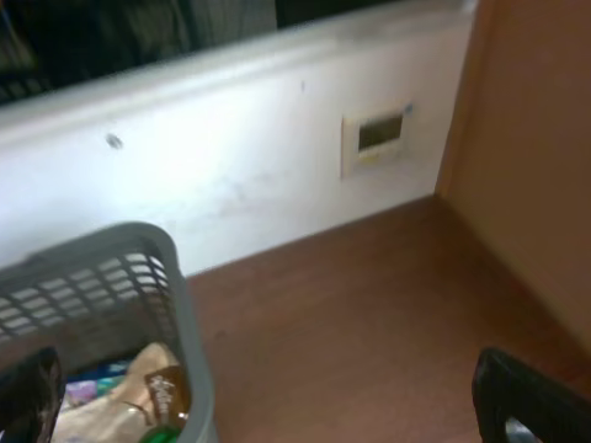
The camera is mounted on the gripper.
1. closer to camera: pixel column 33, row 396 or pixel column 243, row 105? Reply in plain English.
That's pixel column 33, row 396.
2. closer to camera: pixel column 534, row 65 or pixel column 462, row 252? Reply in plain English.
That's pixel column 534, row 65.
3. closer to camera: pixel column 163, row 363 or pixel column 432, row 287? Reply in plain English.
That's pixel column 163, row 363.
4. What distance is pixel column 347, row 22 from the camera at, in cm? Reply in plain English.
It's roughly 54.7 centimeters from the lens.
